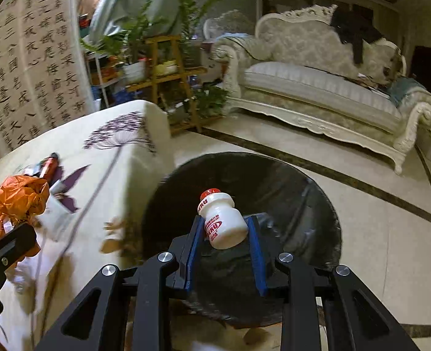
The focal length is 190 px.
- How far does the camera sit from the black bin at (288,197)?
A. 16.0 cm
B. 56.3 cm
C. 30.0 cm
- C
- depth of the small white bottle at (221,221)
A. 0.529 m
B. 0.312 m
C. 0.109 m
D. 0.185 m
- C
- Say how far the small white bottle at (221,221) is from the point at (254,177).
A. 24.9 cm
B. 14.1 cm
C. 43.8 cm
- A
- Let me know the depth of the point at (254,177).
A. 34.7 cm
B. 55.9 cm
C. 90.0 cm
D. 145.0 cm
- A
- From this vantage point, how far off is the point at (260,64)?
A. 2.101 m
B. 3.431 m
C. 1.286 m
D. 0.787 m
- C
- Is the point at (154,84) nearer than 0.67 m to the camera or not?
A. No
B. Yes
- A
